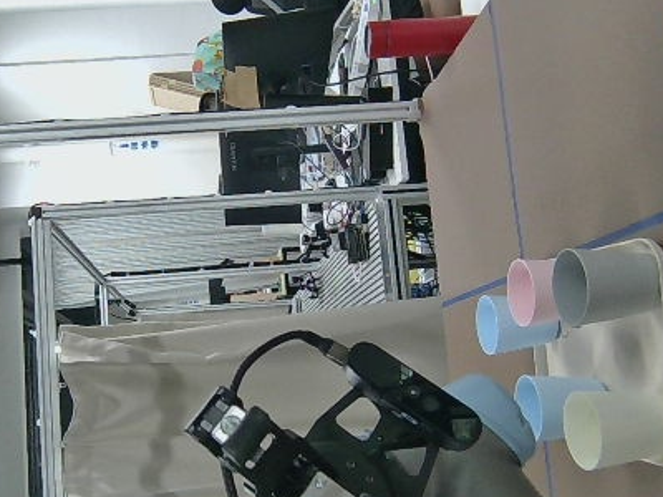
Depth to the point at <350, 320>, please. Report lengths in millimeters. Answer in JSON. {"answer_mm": 1975}
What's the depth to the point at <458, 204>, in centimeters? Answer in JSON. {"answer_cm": 135.0}
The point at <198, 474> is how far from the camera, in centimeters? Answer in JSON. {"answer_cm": 192.0}
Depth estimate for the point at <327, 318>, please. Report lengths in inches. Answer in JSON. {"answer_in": 77.6}
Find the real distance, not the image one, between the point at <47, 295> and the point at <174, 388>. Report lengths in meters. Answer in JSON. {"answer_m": 0.449}
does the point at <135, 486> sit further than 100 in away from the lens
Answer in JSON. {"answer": false}
